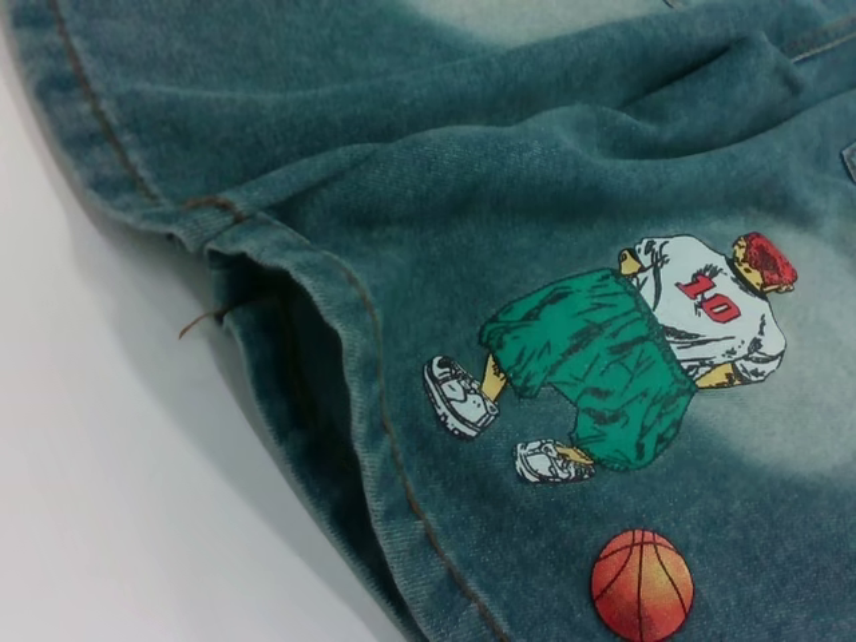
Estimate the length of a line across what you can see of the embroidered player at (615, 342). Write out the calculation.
Real size ≈ 5.6 cm
Edges: (583, 274), (665, 445)
Size in the image = √((665 − 583)² + (445 − 274)²) = 190 px
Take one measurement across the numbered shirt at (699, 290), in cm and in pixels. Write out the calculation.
Real size ≈ 5.3 cm
Edges: (670, 238), (750, 380)
Size in the image = √((750 − 670)² + (380 − 238)²) = 163 px
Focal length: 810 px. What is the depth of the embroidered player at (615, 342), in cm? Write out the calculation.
Depth = focal length × real size ÷ size in the image = 810 × 5.6 ÷ 190 = 23.9 cm
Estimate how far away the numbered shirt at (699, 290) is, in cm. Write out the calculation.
Depth = focal length × real size ÷ size in the image = 810 × 5.3 ÷ 163 = 26.3 cm
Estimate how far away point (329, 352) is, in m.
0.20
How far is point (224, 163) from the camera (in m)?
0.22
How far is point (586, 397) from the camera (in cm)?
23.2
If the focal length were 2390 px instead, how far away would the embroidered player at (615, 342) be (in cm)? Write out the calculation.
Depth = focal length × real size ÷ size in the image = 2390 × 5.6 ÷ 190 = 70.4 cm
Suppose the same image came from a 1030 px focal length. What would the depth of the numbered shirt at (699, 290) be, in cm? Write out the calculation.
Depth = focal length × real size ÷ size in the image = 1030 × 5.3 ÷ 163 = 33.5 cm
